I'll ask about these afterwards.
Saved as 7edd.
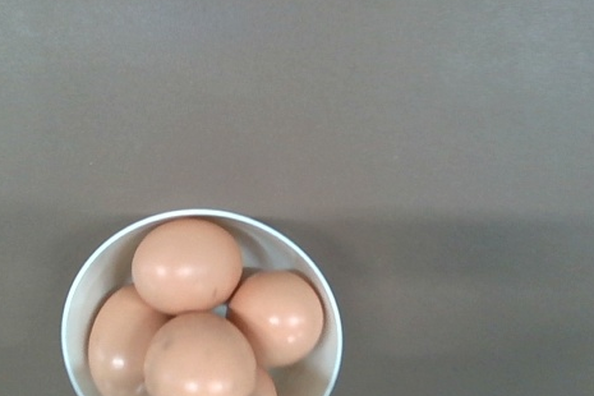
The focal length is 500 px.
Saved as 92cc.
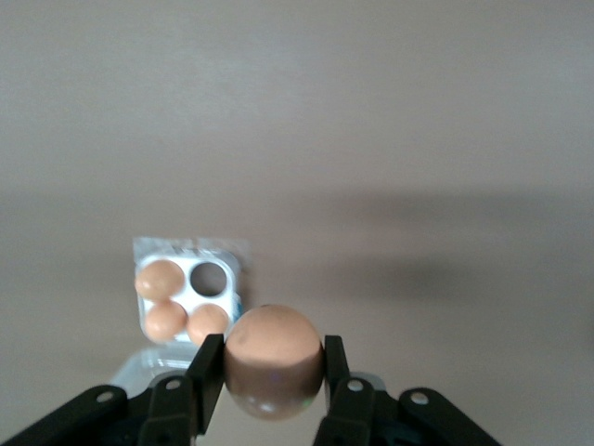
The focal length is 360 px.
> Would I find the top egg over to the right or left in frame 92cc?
Left.
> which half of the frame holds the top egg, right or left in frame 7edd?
Left.
